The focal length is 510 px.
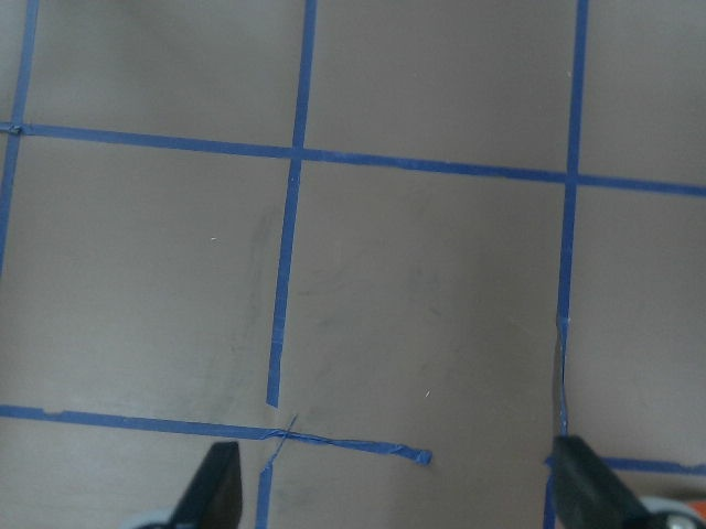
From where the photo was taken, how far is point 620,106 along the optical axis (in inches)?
17.38

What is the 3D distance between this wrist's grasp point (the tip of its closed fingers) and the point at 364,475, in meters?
0.291

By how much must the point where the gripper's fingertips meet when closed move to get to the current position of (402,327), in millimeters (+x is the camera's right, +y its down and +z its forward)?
(28, -4, 272)

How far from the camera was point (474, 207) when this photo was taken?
0.436 meters

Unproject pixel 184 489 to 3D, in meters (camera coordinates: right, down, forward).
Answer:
(-0.141, 0.187, 0.425)

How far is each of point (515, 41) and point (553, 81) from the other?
0.047m

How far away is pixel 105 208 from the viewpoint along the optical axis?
0.434 meters

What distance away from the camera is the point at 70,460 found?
0.425 metres

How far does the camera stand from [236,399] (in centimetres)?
42.8

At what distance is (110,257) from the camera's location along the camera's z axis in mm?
432

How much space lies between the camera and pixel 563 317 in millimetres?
433

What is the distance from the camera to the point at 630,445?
428 millimetres

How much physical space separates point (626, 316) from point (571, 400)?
84 mm

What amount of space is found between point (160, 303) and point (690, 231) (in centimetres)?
45.3

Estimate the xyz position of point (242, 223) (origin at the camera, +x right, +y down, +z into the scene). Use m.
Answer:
(-0.096, -0.035, 0.435)

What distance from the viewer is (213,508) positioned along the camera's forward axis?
11.7 centimetres

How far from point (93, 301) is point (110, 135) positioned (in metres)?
0.142

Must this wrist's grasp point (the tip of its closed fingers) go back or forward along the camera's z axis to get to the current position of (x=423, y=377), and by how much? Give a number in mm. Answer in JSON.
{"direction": "forward", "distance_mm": 270}

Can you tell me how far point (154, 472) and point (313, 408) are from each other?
0.142 meters

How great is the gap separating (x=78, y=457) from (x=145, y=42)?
14.04 inches

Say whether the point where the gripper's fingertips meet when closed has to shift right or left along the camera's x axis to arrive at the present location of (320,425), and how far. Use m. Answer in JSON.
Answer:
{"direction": "left", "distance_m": 0.041}

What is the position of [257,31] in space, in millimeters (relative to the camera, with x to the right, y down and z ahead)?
(-84, -202, 443)
